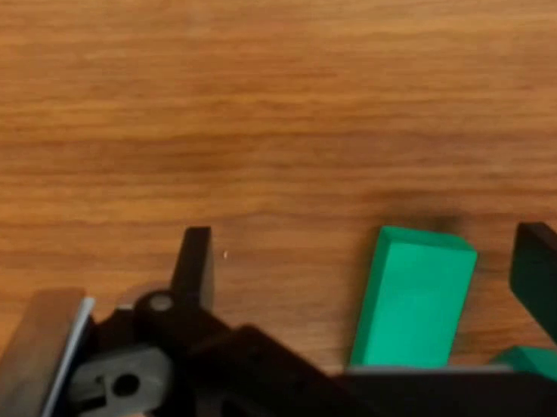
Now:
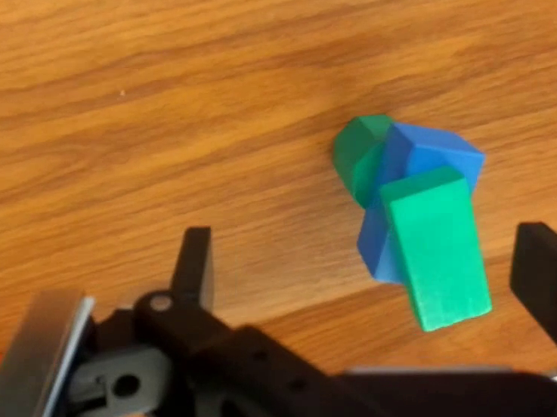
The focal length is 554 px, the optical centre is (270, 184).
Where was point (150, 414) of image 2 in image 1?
on the gripper
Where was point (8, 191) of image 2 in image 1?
hidden
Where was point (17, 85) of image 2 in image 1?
[88, 218]
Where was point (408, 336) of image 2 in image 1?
out of view
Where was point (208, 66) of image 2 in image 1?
[345, 247]
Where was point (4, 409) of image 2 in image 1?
on the gripper
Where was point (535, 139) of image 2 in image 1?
out of view
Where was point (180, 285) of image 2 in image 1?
on the gripper
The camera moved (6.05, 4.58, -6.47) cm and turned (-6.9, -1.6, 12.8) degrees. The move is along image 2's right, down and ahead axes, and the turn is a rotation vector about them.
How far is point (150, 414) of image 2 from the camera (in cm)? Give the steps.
In image 1: it moves with the camera, so can't triangulate
Depth by eye ≈ 11.5 cm
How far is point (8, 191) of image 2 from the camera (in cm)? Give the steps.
In image 1: hidden, so can't triangulate
Depth by eye ≈ 26.7 cm
